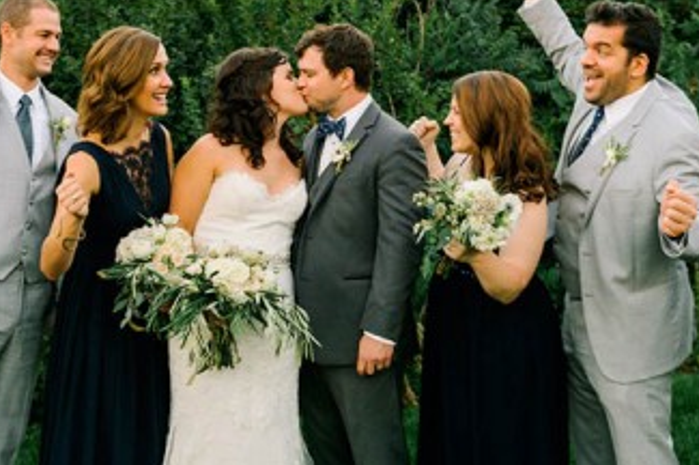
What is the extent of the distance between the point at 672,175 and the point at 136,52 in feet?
7.38

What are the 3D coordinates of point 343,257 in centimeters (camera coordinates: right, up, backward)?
(-3, -11, -535)

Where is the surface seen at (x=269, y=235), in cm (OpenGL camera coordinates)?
(-34, -1, -532)

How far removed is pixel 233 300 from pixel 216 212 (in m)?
0.55

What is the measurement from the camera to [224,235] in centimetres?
526

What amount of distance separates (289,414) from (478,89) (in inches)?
63.8

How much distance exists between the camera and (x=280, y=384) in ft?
17.3

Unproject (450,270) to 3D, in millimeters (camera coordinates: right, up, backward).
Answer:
(451, -168, -5550)

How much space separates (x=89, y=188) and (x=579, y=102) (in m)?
2.21

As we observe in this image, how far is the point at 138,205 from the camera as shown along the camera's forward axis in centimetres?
523

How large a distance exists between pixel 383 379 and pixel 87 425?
1.30m

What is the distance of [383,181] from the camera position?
5309 mm

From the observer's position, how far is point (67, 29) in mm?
8390

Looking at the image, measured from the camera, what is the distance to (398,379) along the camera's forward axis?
566 centimetres

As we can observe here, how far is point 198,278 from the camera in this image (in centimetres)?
484

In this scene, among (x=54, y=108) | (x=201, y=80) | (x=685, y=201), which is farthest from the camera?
(x=201, y=80)

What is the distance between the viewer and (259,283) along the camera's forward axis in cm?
491

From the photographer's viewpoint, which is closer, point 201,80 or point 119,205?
point 119,205

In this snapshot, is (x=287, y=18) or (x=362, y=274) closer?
(x=362, y=274)

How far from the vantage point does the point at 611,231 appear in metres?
5.10

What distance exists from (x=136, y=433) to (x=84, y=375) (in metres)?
0.34

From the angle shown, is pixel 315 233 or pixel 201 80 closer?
pixel 315 233

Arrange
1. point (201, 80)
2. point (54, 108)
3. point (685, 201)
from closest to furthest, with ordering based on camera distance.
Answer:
point (685, 201) < point (54, 108) < point (201, 80)
